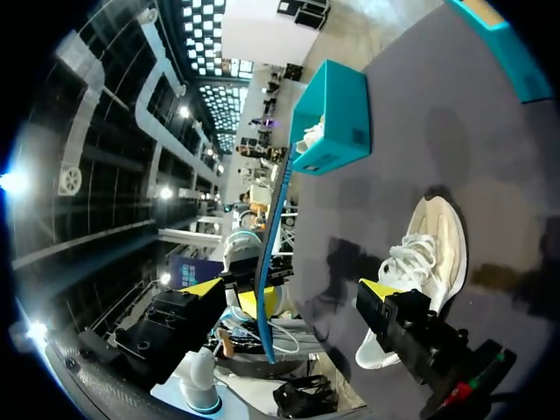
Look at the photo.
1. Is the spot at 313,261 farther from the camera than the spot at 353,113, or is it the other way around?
spot at 313,261
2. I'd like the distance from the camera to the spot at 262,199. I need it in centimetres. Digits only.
297.2
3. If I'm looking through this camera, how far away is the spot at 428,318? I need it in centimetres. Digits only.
5.2
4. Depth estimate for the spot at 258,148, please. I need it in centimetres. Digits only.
610.8
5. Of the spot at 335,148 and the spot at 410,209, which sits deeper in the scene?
spot at 335,148
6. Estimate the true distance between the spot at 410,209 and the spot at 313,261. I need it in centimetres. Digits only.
49.0
